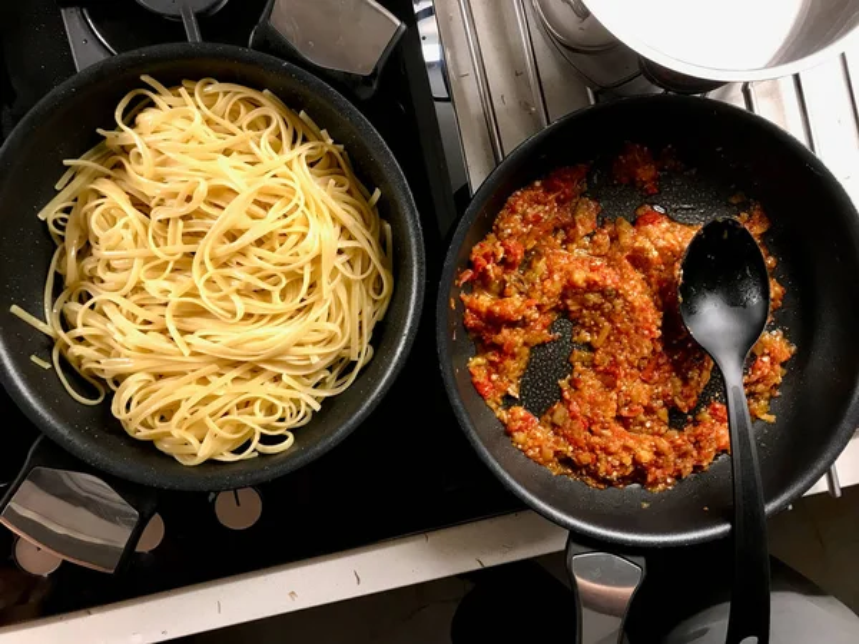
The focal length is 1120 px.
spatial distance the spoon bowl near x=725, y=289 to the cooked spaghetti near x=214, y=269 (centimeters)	32.3
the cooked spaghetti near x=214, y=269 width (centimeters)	23.0
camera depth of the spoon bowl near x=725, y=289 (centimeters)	71.9
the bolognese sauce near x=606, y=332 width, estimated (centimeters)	21.6
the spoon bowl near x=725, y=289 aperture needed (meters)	0.056
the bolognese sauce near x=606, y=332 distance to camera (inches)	28.8
